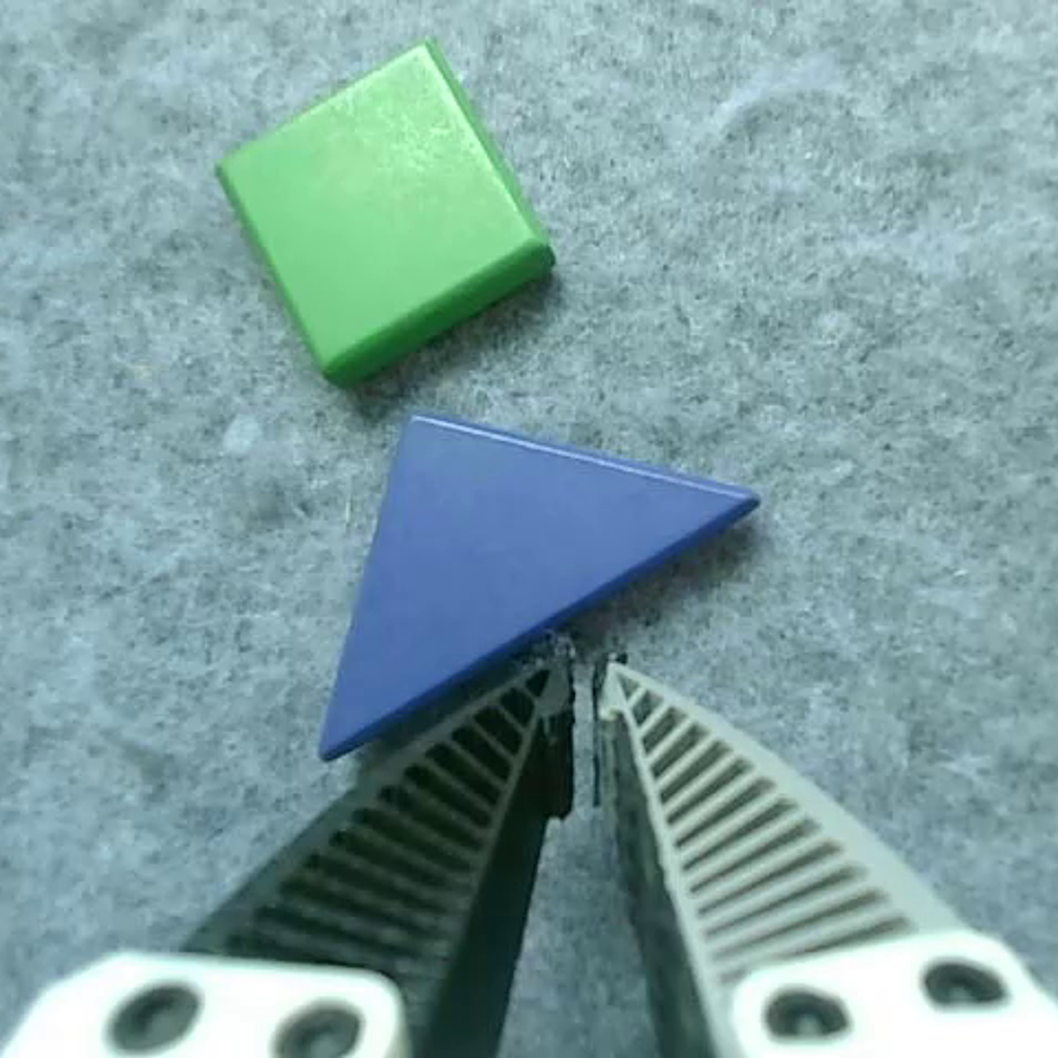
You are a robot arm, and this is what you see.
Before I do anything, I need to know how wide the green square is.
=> 3.4 cm
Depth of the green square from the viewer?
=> 13.4 cm
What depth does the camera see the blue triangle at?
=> 12.7 cm
